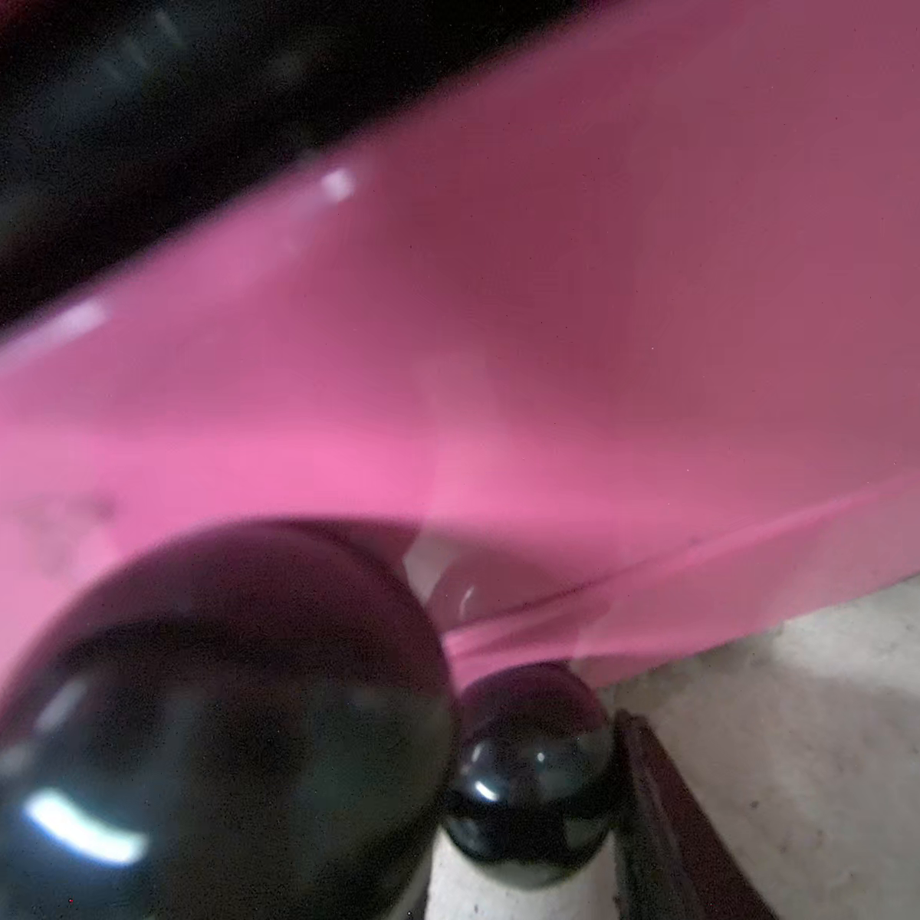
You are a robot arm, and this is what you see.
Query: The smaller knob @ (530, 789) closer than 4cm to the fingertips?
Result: yes
